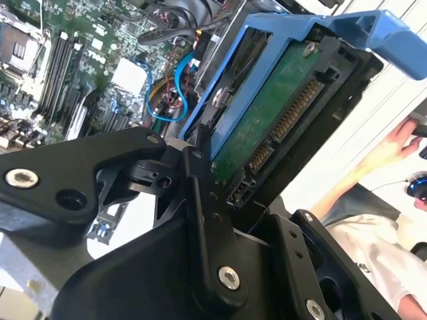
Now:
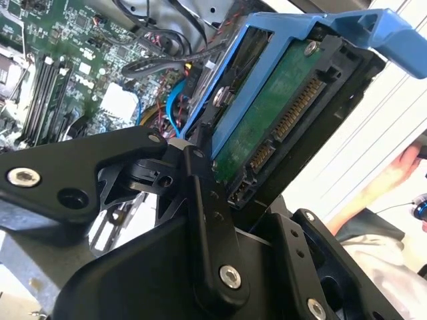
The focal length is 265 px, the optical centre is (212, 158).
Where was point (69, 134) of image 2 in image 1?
[84, 104]
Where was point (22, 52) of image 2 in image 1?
[39, 27]
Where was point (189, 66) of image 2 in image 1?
[199, 32]
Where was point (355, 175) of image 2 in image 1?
[350, 150]
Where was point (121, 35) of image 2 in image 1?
[132, 12]
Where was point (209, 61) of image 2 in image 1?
[214, 35]
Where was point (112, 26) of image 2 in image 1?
[123, 3]
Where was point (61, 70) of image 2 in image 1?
[76, 45]
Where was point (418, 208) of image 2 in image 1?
[411, 185]
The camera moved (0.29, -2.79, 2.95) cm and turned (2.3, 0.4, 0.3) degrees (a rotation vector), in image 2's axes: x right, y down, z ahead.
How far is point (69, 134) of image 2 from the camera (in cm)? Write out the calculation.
Same point in image 1: (84, 104)
Lens distortion: small
Without the rotation = (84, 104) rotated by (-2.3, -0.4, -0.3) degrees = (82, 116)
Disparity in y = 116 - 134 = -18 px
Pixels from centre = 116 - 158 = -42 px
Depth = (focal length * move down - pixels from centre * move ahead) / disparity = (265 * (-2.79) - (-42) * 2.95) / (-18) = (-739.35 - (-123.9)) / (-18) = -615.45 / (-18) = 34.2 cm
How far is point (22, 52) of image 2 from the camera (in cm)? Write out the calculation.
Same point in image 1: (39, 27)
Lens distortion: small
Without the rotation = (39, 27) rotated by (-2.3, -0.4, -0.3) degrees = (39, 40)
Disparity in x = 39 - 22 = 17 px
Pixels from centre = 39 - 212 = -173 px
Depth = (focal length * move right - pixels from centre * move ahead) / disparity = (265 * 0.29 - (-173) * 2.95) / 17 = (76.85 - (-510.35)) / 17 = 587.2 / 17 = 34.5 cm
